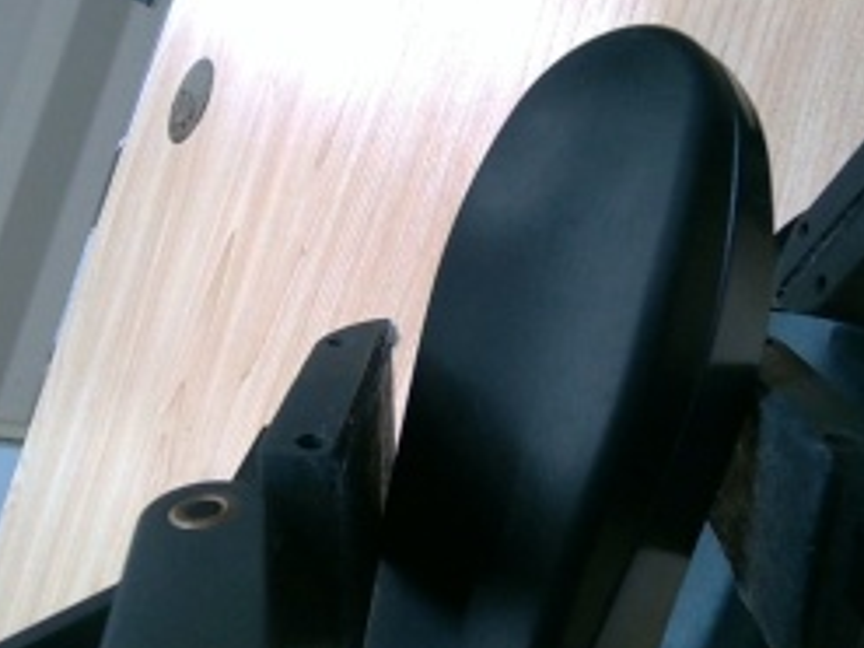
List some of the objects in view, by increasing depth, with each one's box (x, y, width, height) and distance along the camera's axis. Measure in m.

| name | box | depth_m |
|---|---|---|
| round metal part | [168, 494, 66, 38] | 0.078 |
| round metal part | [168, 60, 45, 84] | 0.414 |

